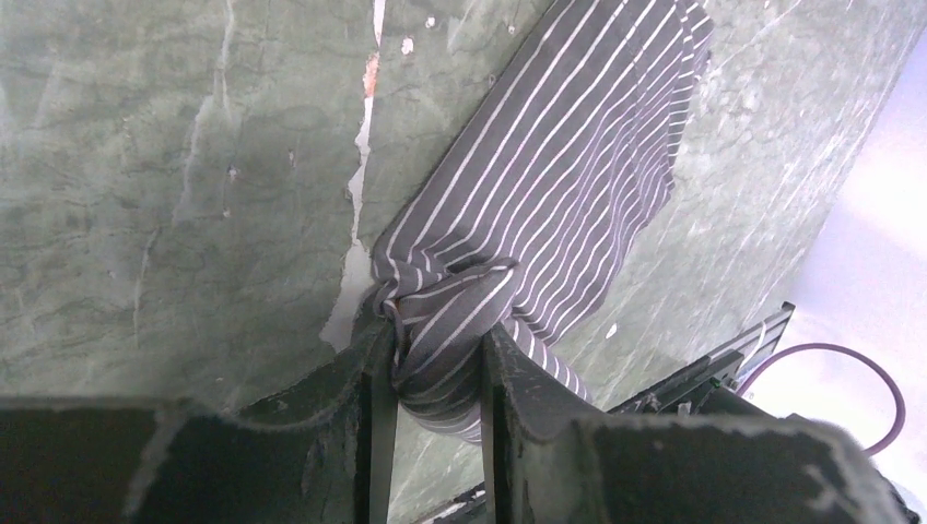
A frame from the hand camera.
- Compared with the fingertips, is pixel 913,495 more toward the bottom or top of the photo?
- Bottom
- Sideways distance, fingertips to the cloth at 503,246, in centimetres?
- Right by 1.9 centimetres
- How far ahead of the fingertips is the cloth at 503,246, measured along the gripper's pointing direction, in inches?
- About 0.8 inches
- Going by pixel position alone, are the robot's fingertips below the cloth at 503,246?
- Yes
